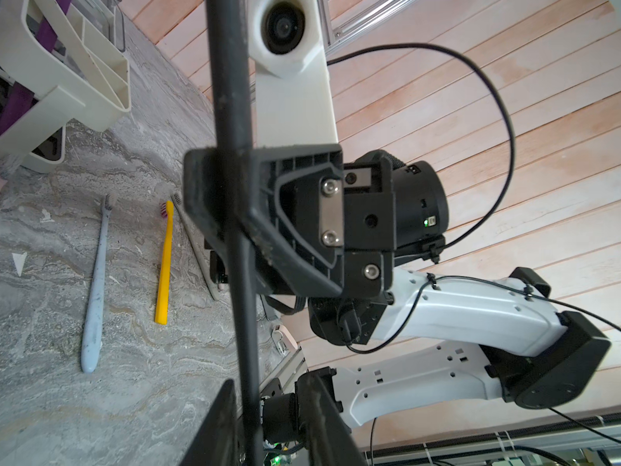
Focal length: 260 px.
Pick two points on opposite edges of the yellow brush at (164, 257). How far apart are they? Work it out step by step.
Real size ≈ 17.1 cm
Endpoints: (160, 323), (168, 201)
Apparent size = √((168 - 160)² + (323 - 201)²) = 122 px
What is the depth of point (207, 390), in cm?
35.4
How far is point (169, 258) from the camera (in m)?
0.358
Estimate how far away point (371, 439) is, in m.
0.669
